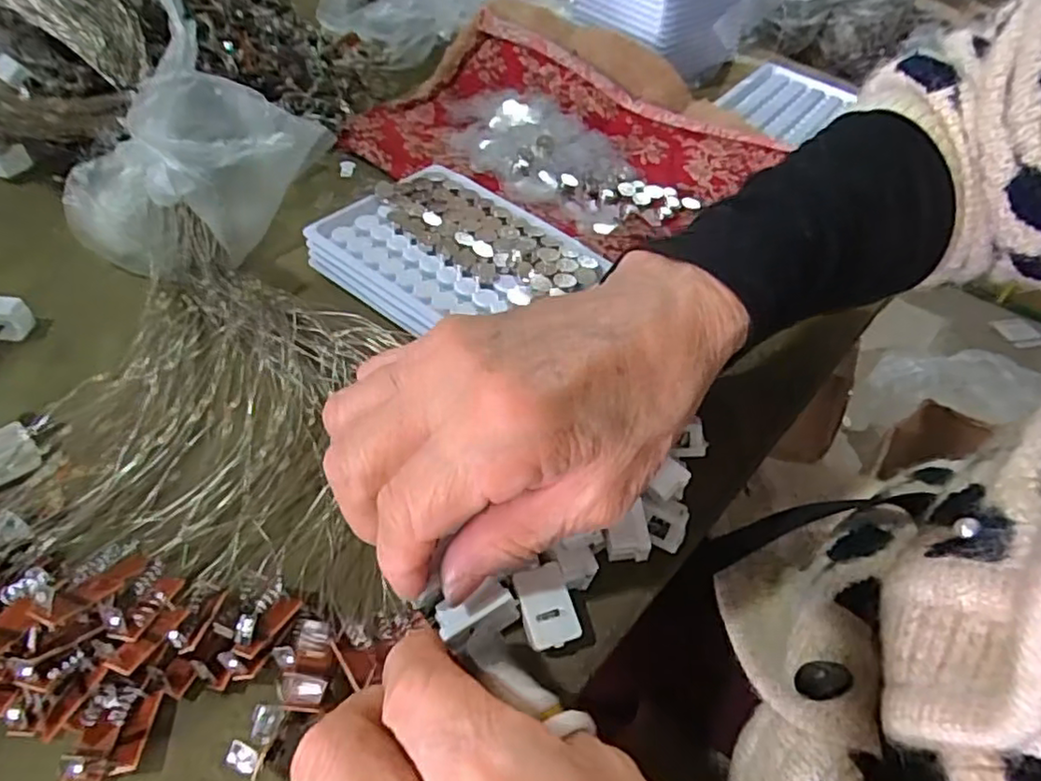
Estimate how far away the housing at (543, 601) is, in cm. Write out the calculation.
Opposite edges: (532, 567), (559, 648)
Real size ≈ 2.9 cm
Size in the image = sqrt((559 - 532)^2 + (648 - 567)^2) = 85 px
Focal length ≈ 650 px
Depth = focal length * real size / size in the image = 650 * 2.9 / 85 = 22.2 cm
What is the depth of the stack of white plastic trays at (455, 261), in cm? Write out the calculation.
Opposite edges: (304, 228), (609, 267)
Real size ≈ 15.6 cm
Size in the image = sqrt((609 - 304)^2 + (267 - 228)^2) = 307 px
Depth = focal length * real size / size in the image = 650 * 15.6 / 307 = 33.0 cm
